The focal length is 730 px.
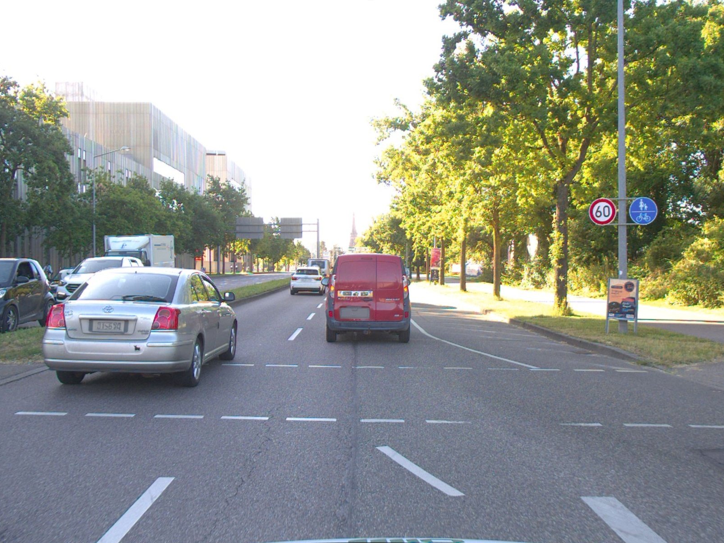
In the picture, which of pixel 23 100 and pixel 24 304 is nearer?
pixel 24 304

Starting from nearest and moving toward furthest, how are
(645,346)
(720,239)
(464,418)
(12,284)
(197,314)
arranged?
(464,418) < (197,314) < (645,346) < (12,284) < (720,239)

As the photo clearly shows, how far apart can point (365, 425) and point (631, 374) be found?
5536mm

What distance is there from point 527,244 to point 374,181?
484 inches

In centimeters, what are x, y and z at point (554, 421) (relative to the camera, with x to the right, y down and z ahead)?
(205, 152, 776)

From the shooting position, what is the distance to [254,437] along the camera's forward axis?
683 cm

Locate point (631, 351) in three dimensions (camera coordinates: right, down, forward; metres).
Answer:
(4.87, 1.37, 13.18)

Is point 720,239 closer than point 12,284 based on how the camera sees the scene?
No

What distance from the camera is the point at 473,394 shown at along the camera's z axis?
924 centimetres

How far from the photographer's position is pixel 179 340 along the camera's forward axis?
27.3 ft

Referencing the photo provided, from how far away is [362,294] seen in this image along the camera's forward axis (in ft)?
46.8

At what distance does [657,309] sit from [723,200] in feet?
42.8

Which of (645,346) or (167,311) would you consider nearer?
(167,311)

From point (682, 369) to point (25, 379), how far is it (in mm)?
9851

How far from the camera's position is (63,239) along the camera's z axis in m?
52.1

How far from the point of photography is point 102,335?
7.91 meters

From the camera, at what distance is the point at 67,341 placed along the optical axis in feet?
25.8

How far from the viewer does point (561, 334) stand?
1672cm

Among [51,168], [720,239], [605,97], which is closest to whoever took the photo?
[605,97]

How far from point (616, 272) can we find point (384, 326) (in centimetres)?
2206

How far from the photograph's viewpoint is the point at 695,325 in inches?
719

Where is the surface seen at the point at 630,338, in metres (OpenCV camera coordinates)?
(5.48, 1.31, 14.91)

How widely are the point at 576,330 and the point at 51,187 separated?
35022 mm
